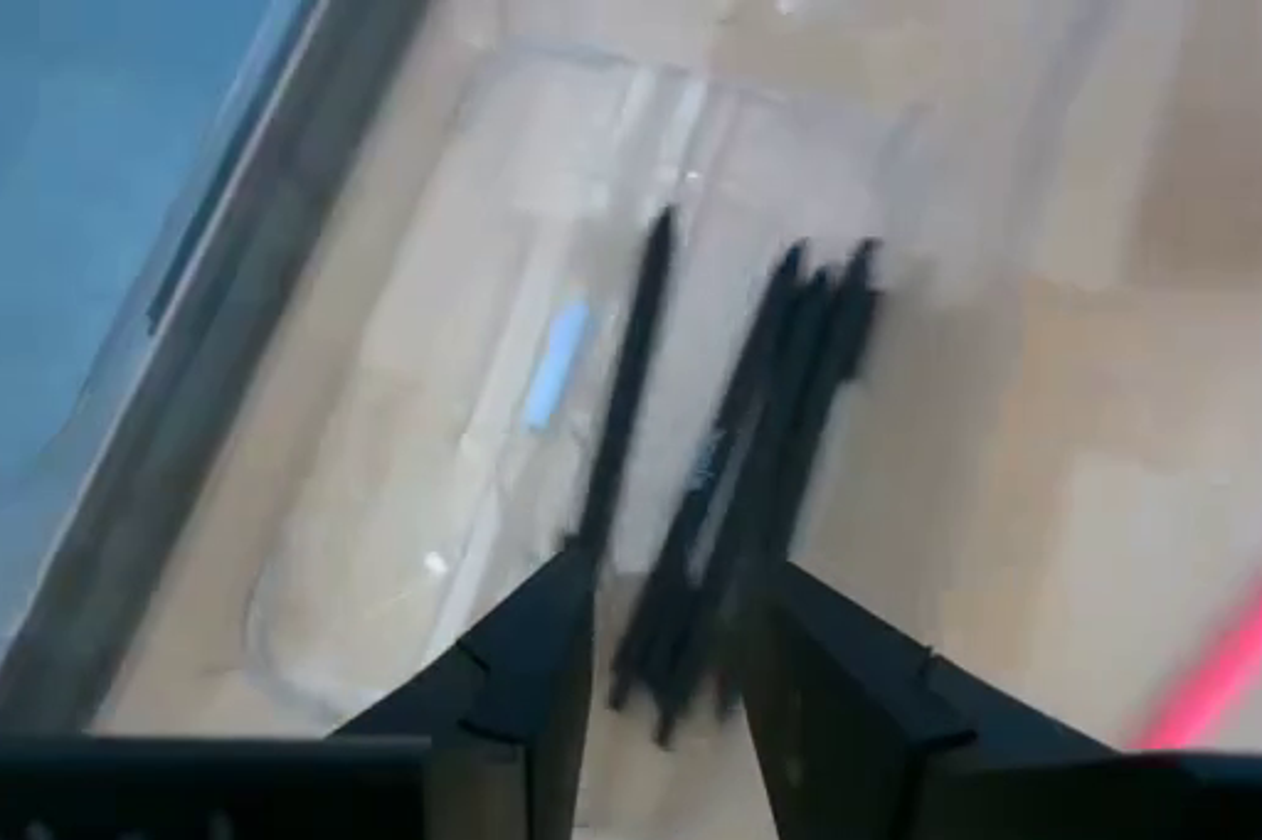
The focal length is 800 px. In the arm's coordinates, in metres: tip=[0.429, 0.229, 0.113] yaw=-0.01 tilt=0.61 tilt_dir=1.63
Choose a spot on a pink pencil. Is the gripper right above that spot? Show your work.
Pink pencil: pixel (1255, 641)
Going straight down, the gripper lands at: (655, 630)
Error right in the picture ≈ 0.163 m
Error up in the picture ≈ -0.004 m
Picture right, in the arm's axes = (cos(yaw), sin(yaw)) = (cos(-0.01), sin(-0.01)) = (1.000, -0.010)
Picture up, in the arm's axes = (-sin(yaw), cos(yaw)) = (0.010, 1.000)
Move = error right * picture right + error up * picture up = 0.163 * (1.000, -0.010) + (-0.004) * (0.010, 1.000) = (0.163, -0.006) m
New position = tip + move = (0.429, 0.229) + (0.163, -0.006) = (0.592, 0.223) m
Length of the move = sqrt(0.163^2 + (-0.006)^2) = 0.163 m
Lined up (within 0.02 m)? 0.163 >= 0.02, so no
